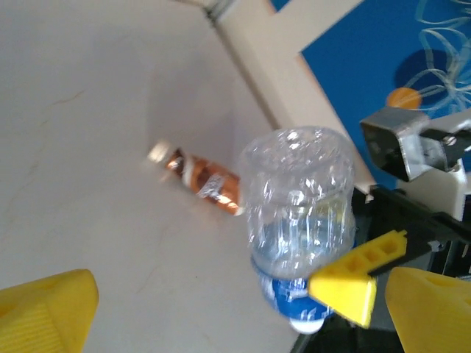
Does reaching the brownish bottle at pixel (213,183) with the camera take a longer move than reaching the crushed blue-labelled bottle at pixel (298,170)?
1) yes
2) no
1
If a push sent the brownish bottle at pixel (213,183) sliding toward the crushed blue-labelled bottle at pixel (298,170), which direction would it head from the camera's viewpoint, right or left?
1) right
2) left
1
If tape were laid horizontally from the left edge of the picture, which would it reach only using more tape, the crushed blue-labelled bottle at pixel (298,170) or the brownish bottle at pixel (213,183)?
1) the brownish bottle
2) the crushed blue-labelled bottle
2
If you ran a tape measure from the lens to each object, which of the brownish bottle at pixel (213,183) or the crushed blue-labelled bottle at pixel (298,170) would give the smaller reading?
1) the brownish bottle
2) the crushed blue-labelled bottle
2
